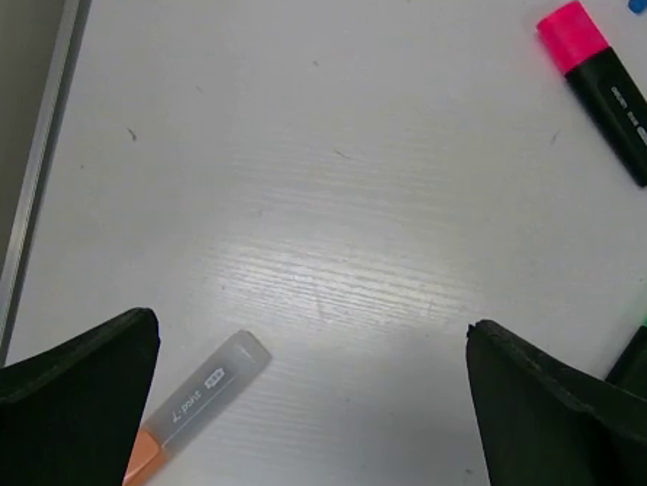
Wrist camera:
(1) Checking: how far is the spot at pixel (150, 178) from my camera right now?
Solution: 34 cm or so.
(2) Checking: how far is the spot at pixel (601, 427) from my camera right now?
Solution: 8 cm or so.
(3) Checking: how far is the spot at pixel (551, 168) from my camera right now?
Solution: 30 cm or so.
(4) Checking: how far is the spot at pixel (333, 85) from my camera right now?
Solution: 33 cm or so.
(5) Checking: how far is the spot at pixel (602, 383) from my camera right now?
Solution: 10 cm or so.
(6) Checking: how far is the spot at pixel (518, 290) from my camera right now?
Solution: 30 cm or so.
